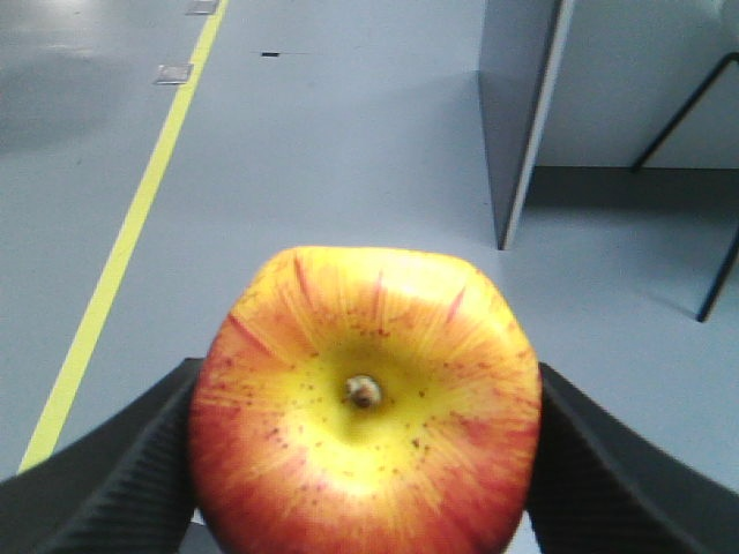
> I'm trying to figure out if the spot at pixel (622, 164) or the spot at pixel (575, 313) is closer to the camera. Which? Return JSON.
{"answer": "spot at pixel (575, 313)"}
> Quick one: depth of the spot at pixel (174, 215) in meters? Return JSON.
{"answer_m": 1.60}
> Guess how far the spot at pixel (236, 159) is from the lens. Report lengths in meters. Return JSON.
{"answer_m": 1.73}
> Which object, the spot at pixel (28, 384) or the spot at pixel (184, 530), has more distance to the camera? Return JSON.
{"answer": "spot at pixel (28, 384)"}
